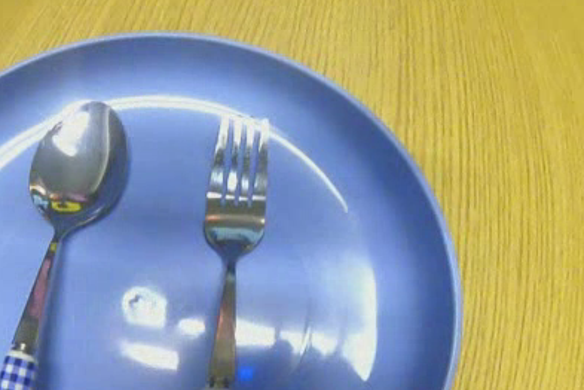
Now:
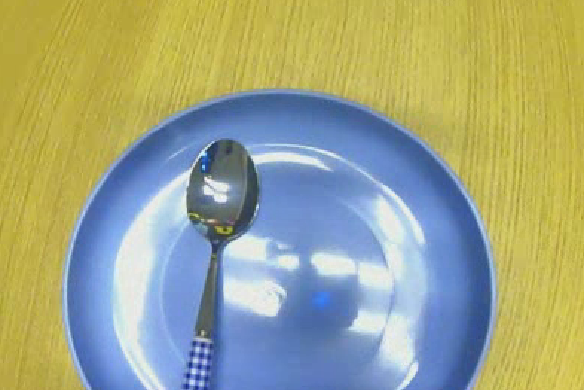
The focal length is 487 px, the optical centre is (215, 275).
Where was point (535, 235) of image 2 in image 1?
[493, 230]
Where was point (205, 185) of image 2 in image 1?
[52, 149]
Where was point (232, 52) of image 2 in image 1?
[118, 17]
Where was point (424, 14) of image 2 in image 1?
out of view
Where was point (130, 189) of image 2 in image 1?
out of view
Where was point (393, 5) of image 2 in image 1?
out of view
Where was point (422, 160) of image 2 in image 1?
[346, 119]
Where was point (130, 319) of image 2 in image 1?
out of view
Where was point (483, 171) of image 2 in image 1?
[422, 152]
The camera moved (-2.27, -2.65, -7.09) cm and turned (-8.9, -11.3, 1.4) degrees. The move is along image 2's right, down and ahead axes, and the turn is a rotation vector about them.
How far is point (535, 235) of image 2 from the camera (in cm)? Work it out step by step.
Match in image 1: (493, 230)
Lens distortion: too large to triangulate
Depth by eye ~ 21.9 cm
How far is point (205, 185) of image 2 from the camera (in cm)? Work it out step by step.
Match in image 1: (52, 149)
Lens distortion: too large to triangulate
Depth by eye ~ 22.4 cm
